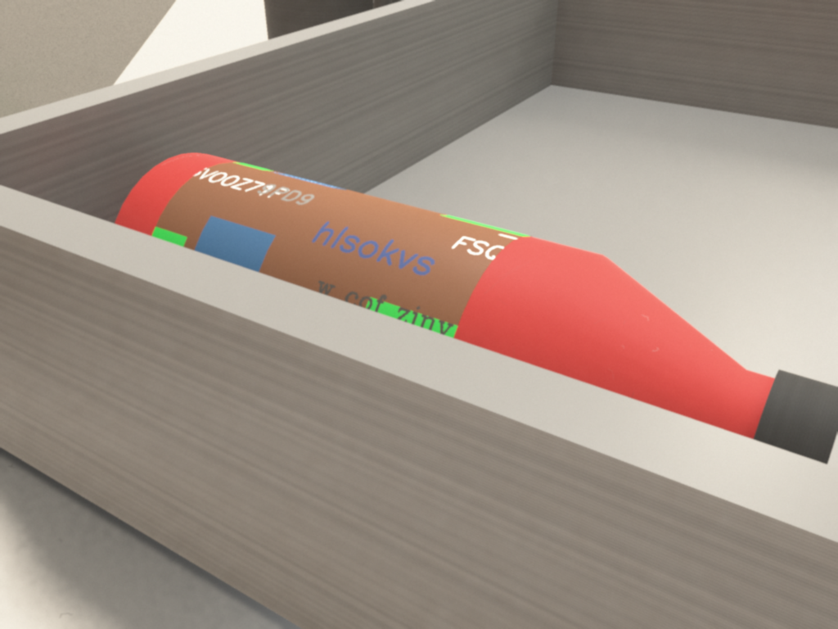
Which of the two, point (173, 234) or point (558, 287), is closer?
point (558, 287)

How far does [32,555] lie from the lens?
17.7 cm

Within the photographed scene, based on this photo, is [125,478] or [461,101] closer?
[125,478]

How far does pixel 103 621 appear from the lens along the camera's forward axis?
0.162 m

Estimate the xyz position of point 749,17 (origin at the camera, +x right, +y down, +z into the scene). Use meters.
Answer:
(0.177, -0.159, 0.409)

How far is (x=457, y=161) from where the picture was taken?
0.374 metres

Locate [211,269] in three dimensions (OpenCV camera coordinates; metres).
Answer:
(-0.036, -0.008, 0.133)

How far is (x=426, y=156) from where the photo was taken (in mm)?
379

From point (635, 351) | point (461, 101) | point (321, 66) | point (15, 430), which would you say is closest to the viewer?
point (635, 351)

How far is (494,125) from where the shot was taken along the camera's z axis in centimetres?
42.0

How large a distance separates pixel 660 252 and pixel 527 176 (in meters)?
0.088

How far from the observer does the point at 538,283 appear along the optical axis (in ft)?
0.524

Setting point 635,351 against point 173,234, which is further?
point 173,234

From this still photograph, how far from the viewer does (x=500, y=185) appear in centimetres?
34.8

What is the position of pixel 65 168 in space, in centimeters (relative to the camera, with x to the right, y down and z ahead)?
(-9.9, -4.1, 21.3)

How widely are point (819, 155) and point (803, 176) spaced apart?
0.110 feet

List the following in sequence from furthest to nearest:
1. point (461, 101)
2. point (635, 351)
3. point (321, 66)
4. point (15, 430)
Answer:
point (461, 101) → point (321, 66) → point (15, 430) → point (635, 351)

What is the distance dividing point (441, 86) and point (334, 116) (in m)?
0.085

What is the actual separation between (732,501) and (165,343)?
0.314ft

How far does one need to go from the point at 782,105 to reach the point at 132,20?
3881 mm

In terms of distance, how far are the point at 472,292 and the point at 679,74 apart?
13.36 inches

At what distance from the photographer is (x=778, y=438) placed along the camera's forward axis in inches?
5.67

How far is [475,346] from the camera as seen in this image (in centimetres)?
11.2
